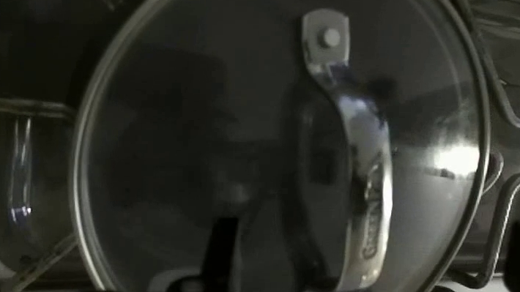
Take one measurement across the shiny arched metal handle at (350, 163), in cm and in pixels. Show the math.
True span: about 9.4 cm
Edges: (341, 13), (358, 289)
Span in pixels = sqrt((358 - 341)^2 + (289 - 13)^2) = 277 px
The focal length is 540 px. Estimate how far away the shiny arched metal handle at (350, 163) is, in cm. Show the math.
Distance from the camera = focal length * true span / span in pixels = 540 * 9.4 / 277 = 18.3 cm
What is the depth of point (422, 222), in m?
0.231
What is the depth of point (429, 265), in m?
0.239
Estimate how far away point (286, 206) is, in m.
0.193
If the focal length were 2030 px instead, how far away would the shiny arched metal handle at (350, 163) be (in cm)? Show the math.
Distance from the camera = focal length * true span / span in pixels = 2030 * 9.4 / 277 = 68.9 cm
